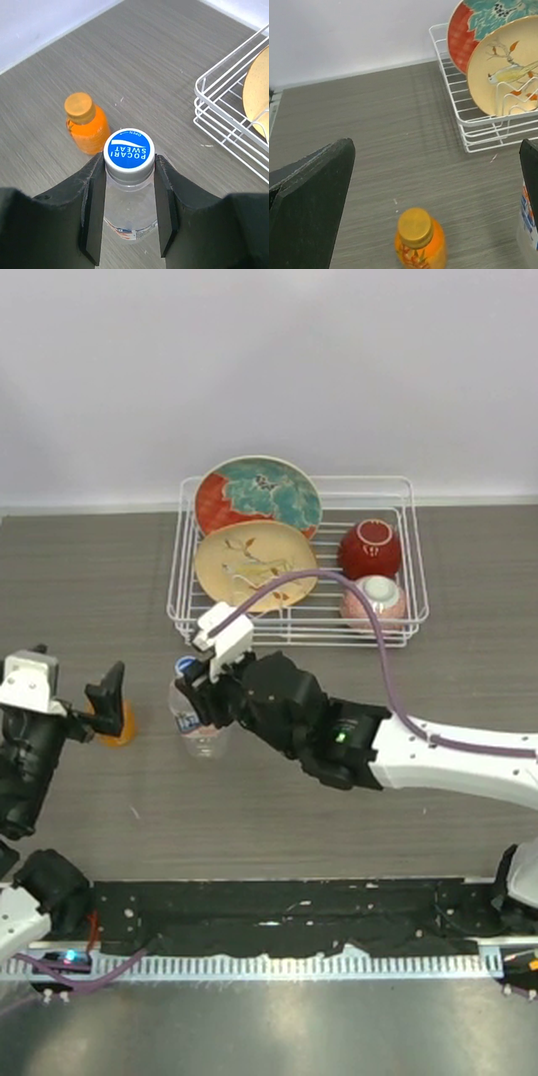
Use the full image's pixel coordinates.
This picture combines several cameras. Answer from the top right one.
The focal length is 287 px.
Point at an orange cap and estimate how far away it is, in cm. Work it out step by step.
Location: (415, 223)
Endpoints: (397, 228), (432, 228)
Span in pixels = 432 - 397 = 35 px
Physical span ≈ 3.9 cm
Depth = focal length × physical span / span in pixels = 287 × 3.9 / 35 = 32.0 cm
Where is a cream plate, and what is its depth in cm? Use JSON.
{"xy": [523, 62], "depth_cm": 51.4}
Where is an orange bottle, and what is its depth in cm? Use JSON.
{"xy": [420, 252], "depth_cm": 32.5}
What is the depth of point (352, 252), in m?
0.414
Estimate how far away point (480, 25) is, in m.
0.586
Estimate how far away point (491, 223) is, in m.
0.431
